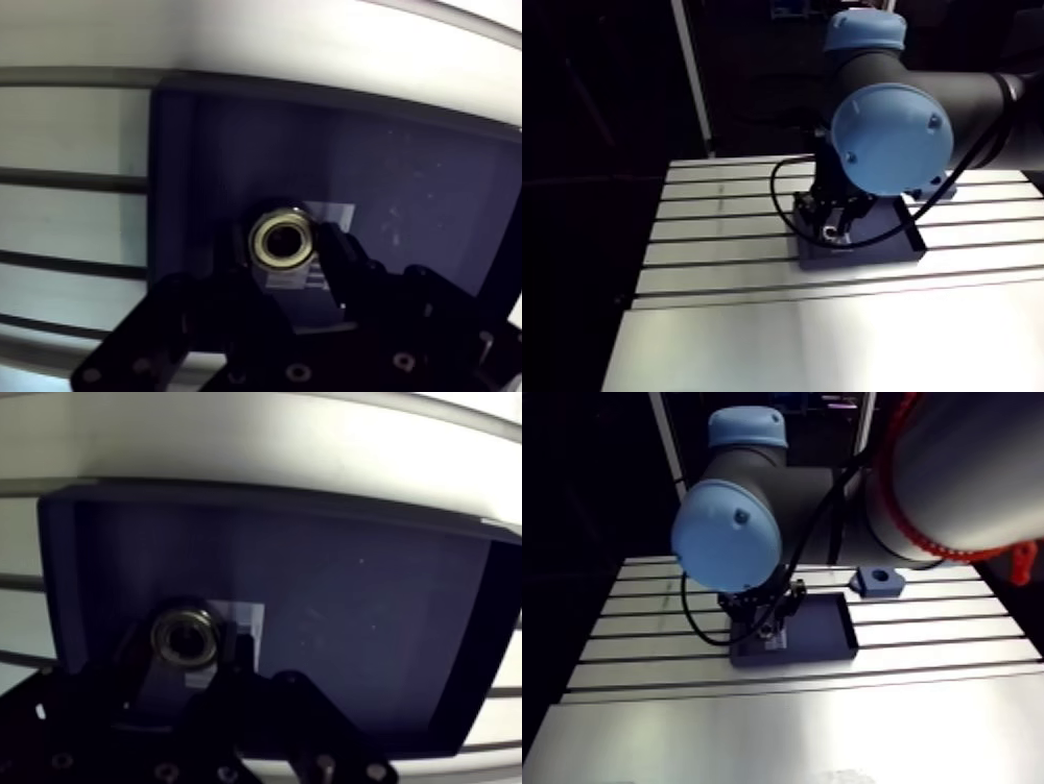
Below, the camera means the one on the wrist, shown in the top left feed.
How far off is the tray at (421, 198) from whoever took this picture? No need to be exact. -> 7 inches or so.
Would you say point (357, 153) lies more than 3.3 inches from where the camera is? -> yes
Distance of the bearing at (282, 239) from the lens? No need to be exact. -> It's 7 inches away.
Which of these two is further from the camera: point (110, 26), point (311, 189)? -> point (311, 189)
